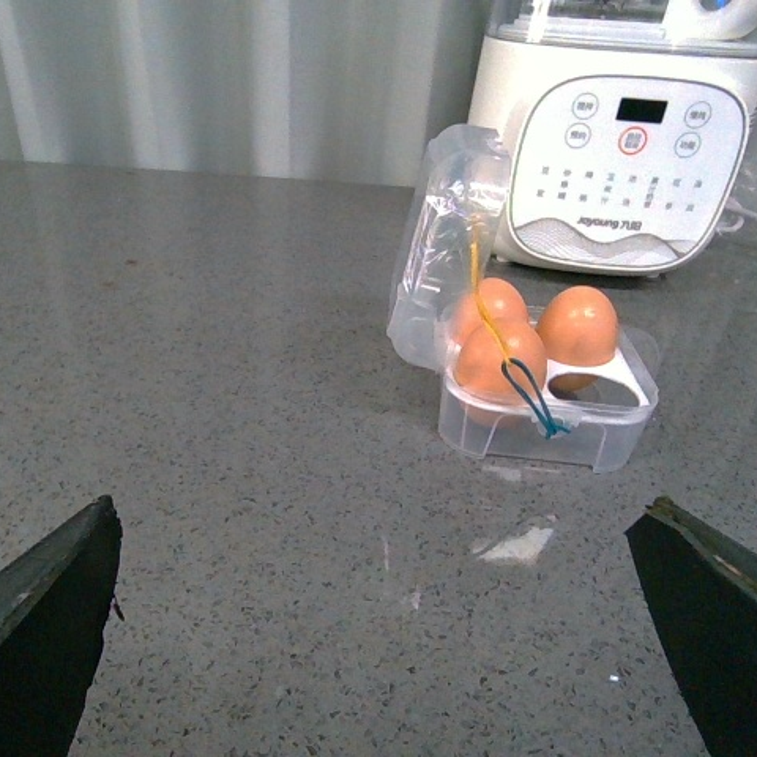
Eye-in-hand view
<question>where's the white kitchen appliance at column 623, row 103 from the tool tip, lateral vertical and depth
1) 199 mm right; 25 mm down; 388 mm forward
2) 199 mm left; 25 mm down; 388 mm forward
3) 199 mm left; 25 mm up; 388 mm forward
4) 199 mm right; 25 mm up; 388 mm forward</question>
<answer>4</answer>
